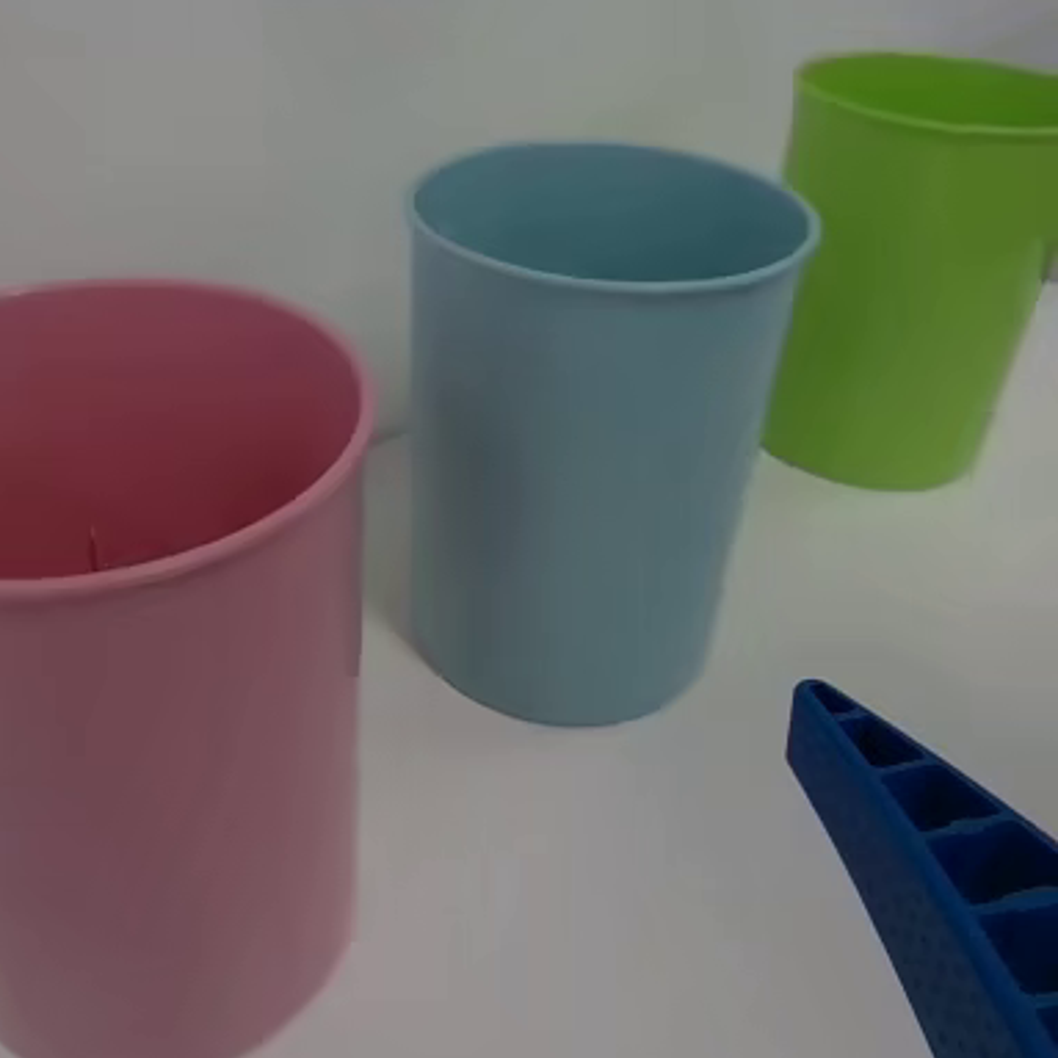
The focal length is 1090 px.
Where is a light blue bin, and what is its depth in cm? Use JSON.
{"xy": [589, 468], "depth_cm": 42.0}
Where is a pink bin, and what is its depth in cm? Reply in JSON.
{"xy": [122, 747], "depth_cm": 27.4}
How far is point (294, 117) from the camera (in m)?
0.553
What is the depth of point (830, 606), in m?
0.568
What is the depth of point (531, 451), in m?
0.423
